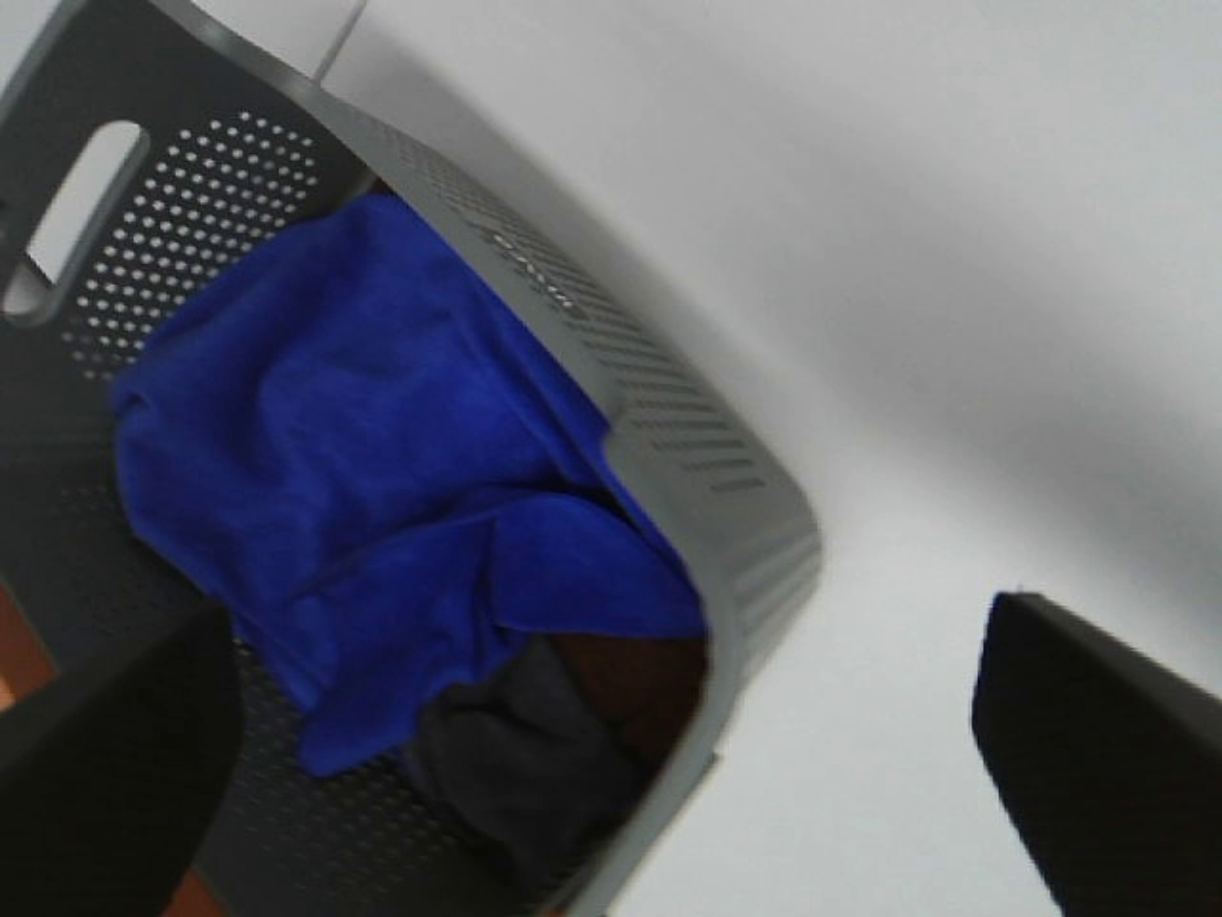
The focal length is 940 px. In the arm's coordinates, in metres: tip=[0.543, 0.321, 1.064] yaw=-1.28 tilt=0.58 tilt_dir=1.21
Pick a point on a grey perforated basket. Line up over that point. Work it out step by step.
Grey perforated basket: at (671, 409)
Going straight down, the gripper lands at: (939, 479)
Gap right in the picture ≈ -0.089 m
Gap up in the picture ≈ 0.029 m
Picture right, in the arm's axes = (cos(yaw), sin(yaw)) = (cos(-1.28), sin(-1.28)) = (0.287, -0.958)
Picture up, in the arm's axes = (-sin(yaw), cos(yaw)) = (0.958, 0.287)
Move = gap right × picture right + gap up × picture up = -0.089 × (0.287, -0.958) + 0.029 × (0.958, 0.287) = (0.002, 0.094) m
New position = tip + move = (0.543, 0.321) + (0.002, 0.094) = (0.545, 0.415) m
Length of the move = √(0.002² + 0.094²) = 0.094 m
Lined up already (within 0.02 m)? 0.094 ≥ 0.02, so no
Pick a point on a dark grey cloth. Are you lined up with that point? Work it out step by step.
Dark grey cloth: at (524, 765)
Going straight down, the gripper lands at: (939, 479)
Gap right in the picture ≈ -0.167 m
Gap up in the picture ≈ -0.134 m
Picture right, in the arm's axes = (cos(yaw), sin(yaw)) = (cos(-1.28), sin(-1.28)) = (0.287, -0.958)
Picture up, in the arm's axes = (-sin(yaw), cos(yaw)) = (0.958, 0.287)
Move = gap right × picture right + gap up × picture up = -0.167 × (0.287, -0.958) + (-0.134) × (0.958, 0.287) = (-0.176, 0.122) m
New position = tip + move = (0.543, 0.321) + (-0.176, 0.122) = (0.367, 0.443) m
Length of the move = √((-0.176)² + 0.122²) = 0.214 m
Lined up (within 0.02 m)? 0.214 ≥ 0.02, so no
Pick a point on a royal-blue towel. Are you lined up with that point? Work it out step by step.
Royal-blue towel: at (375, 488)
Going straight down, the gripper lands at: (939, 479)
Gap right in the picture ≈ -0.251 m
Gap up in the picture ≈ -0.013 m
Picture right, in the arm's axes = (cos(yaw), sin(yaw)) = (cos(-1.28), sin(-1.28)) = (0.287, -0.958)
Picture up, in the arm's axes = (-sin(yaw), cos(yaw)) = (0.958, 0.287)
Move = gap right × picture right + gap up × picture up = -0.251 × (0.287, -0.958) + (-0.013) × (0.958, 0.287) = (-0.084, 0.237) m
New position = tip + move = (0.543, 0.321) + (-0.084, 0.237) = (0.459, 0.558) m
Length of the move = √((-0.084)² + 0.237²) = 0.251 m
Lined up (within 0.02 m)? 0.251 ≥ 0.02, so no
